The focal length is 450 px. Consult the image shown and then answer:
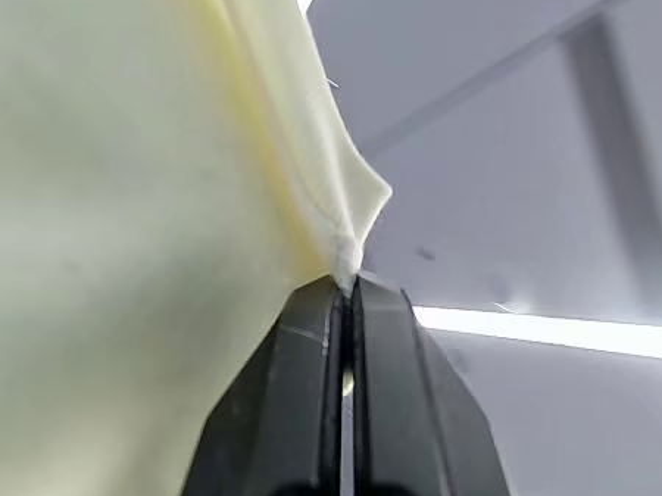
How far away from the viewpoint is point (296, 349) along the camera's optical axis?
7.1cm

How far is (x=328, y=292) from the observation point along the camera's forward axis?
3.38 inches

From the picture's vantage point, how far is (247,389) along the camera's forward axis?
0.066m

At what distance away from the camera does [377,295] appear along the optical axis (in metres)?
0.080

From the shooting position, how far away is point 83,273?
0.098 metres

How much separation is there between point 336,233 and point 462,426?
0.141 ft

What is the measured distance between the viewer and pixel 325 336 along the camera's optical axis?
0.074 m

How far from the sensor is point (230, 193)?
10.4 cm

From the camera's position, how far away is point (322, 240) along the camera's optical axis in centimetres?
9.0

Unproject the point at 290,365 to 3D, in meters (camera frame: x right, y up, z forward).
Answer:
(-0.006, -0.018, 0.068)

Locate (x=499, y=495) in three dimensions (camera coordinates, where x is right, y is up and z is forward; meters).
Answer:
(0.021, -0.031, 0.055)
